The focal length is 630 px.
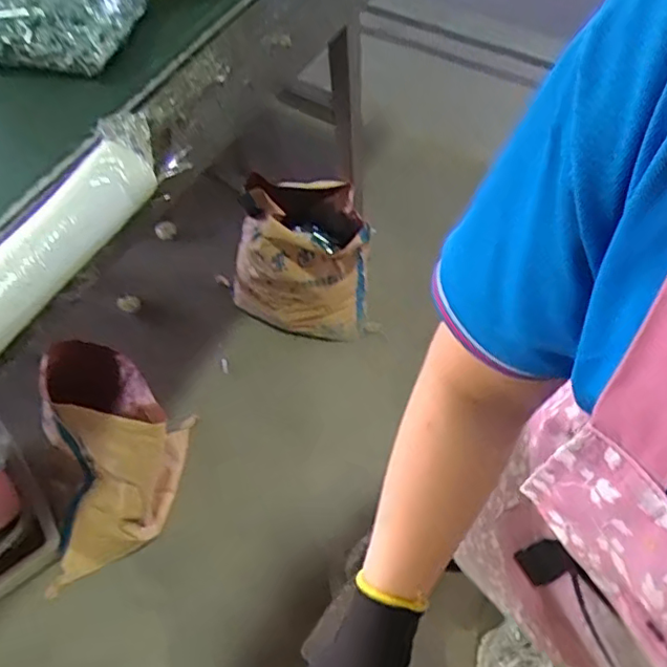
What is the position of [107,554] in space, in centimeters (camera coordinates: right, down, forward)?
(-47.4, 46.3, 131.1)

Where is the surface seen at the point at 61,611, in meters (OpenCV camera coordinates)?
(-0.563, 0.576, 1.294)

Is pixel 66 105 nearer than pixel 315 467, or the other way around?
pixel 66 105

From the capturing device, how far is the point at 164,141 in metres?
0.681

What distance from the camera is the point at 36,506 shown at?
1.261m

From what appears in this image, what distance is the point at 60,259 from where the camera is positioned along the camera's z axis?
617 millimetres

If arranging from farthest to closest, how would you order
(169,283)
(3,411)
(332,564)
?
(169,283), (332,564), (3,411)

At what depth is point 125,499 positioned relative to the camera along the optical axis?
3.917ft

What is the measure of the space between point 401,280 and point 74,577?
1007 mm

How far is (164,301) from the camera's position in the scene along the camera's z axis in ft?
5.639

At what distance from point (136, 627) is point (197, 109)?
43.96 inches

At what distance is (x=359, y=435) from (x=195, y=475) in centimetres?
41.4

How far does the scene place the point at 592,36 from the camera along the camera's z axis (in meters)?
0.226

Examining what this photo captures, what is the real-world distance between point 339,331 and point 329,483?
378mm

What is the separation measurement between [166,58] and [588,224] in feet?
2.133

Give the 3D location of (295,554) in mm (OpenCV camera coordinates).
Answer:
(-92, 530, 1501)

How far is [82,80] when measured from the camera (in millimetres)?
749

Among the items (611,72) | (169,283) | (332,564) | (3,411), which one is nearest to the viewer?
(611,72)

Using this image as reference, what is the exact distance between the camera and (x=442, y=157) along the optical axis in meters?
1.846

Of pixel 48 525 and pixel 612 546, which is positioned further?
pixel 48 525

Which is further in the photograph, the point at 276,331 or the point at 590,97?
the point at 276,331

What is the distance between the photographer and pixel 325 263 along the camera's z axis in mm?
1277

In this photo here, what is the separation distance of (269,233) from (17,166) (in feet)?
1.497
